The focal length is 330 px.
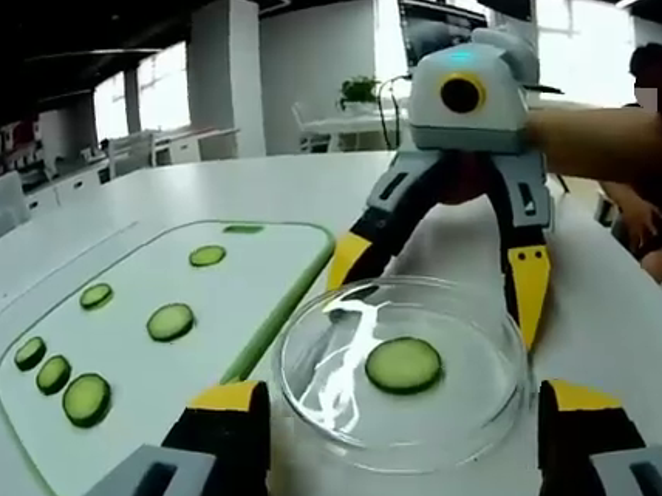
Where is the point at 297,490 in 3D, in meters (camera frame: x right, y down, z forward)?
(-0.017, 0.084, 0.091)

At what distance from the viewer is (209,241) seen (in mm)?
297

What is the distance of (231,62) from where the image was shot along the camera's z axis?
3583 millimetres

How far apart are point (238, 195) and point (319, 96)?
179.17 inches

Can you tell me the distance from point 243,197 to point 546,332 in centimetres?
40.5

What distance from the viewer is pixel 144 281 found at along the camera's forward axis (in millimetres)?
233

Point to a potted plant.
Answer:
[358, 90]

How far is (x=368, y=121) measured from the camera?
2.043 meters

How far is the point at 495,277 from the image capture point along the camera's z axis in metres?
0.196

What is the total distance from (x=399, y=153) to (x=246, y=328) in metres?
0.153

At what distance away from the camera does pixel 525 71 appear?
0.155 meters

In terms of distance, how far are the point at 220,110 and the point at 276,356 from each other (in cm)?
439.9

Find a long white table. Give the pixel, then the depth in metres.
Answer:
(192, 197), 0.493 metres

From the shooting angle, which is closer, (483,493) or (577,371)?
(483,493)

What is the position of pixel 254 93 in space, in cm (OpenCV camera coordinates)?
(-115.4, -208.7, 412.1)

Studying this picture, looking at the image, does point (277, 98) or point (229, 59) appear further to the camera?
point (277, 98)

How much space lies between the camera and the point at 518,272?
13.8 centimetres

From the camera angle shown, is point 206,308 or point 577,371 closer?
point 577,371

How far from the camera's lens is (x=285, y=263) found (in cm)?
23.9
